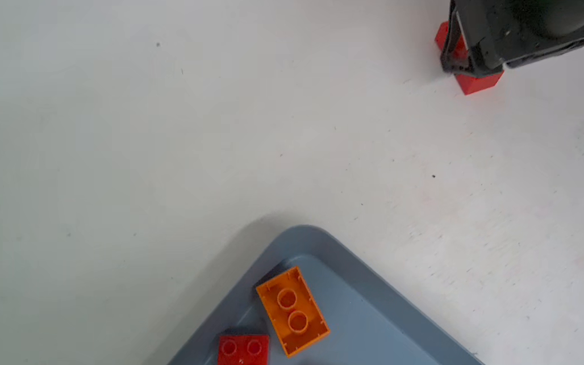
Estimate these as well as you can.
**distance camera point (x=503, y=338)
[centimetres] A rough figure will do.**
around 26 cm

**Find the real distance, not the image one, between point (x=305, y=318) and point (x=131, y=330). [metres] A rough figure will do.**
around 0.12 m

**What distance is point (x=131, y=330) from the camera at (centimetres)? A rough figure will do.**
around 27 cm

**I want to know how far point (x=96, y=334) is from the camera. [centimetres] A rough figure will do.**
around 27 cm

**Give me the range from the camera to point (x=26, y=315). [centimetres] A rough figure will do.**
around 28 cm

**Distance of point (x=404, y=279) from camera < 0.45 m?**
yep

